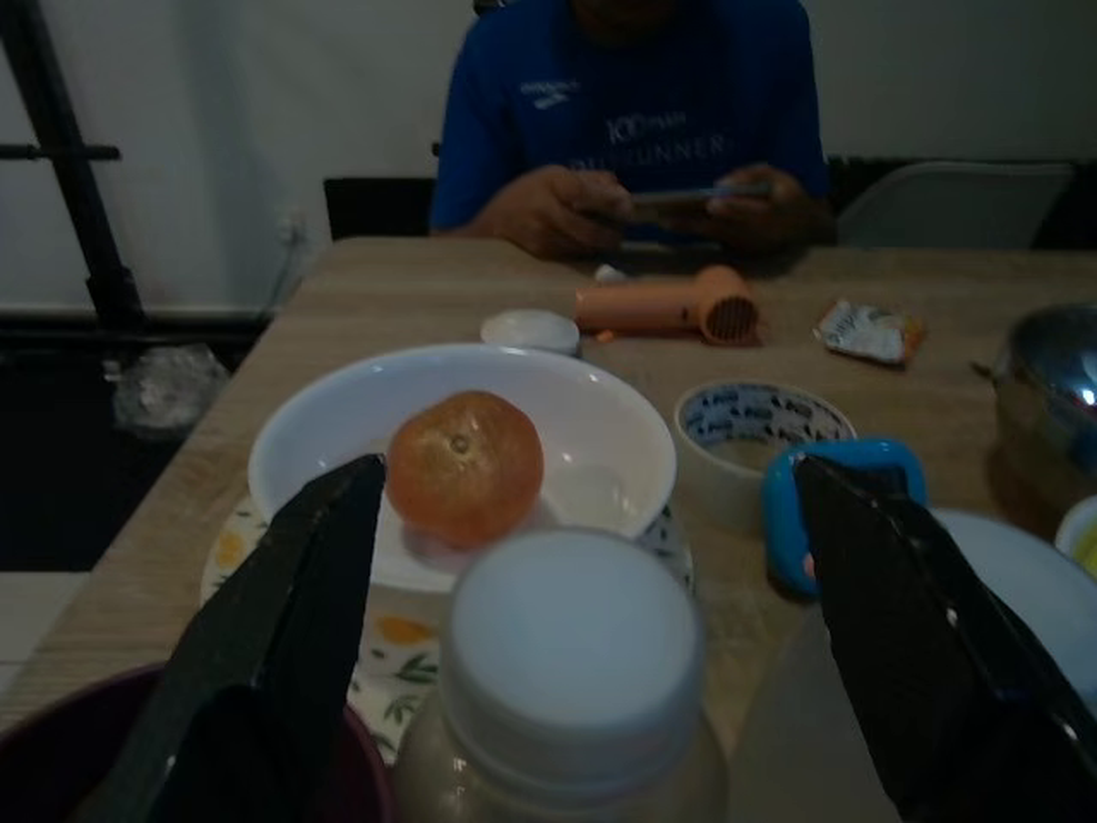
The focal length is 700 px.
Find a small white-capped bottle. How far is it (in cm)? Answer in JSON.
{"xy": [571, 678], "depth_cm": 9.3}
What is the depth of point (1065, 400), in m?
0.283
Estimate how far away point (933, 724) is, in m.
0.070
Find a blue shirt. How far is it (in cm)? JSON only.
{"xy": [624, 105], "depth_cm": 74.6}
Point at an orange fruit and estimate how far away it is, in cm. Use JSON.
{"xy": [465, 468], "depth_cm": 25.1}
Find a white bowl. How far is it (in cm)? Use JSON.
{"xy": [592, 446], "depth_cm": 30.5}
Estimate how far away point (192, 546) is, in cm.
30.3
